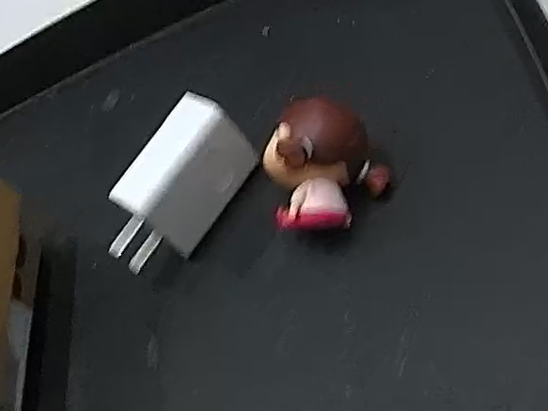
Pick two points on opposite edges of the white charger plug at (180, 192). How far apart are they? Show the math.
Real span ~ 3.6 cm
Edge pixels: (135, 158), (216, 219)
Span in pixels = sqrt((216 - 135)**2 + (219 - 158)**2) = 101 px
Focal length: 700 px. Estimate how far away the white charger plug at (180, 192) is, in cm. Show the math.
Depth = focal length * real span / span in pixels = 700 * 3.6 / 101 = 25.0 cm
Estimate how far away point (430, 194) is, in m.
0.215
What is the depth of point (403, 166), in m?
0.225
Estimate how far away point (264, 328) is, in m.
0.226
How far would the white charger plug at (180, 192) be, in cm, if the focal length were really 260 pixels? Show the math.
Depth = focal length * real span / span in pixels = 260 * 3.6 / 101 = 9.3 cm
